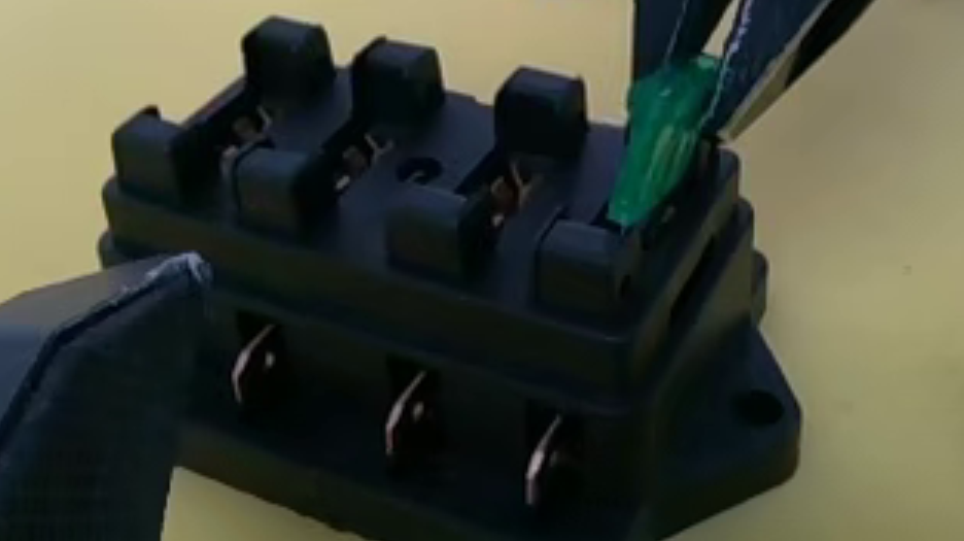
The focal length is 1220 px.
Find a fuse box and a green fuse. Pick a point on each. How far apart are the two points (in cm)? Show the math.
Fuse box: pixel (446, 310), depth ≈ 11.9 cm
Green fuse: pixel (665, 143), depth ≈ 11.7 cm
Offset in the image plane ≈ 2.7 cm
Depth offset = 11.9 - 11.7 = 0.2 cm
Straight-line distance = √(offset in the image plane² + depth offset²) = √(2.7² + 0.2²) = 2.7 cm
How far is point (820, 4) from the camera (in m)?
0.11
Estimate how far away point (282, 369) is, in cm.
13.4
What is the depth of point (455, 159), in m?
0.13
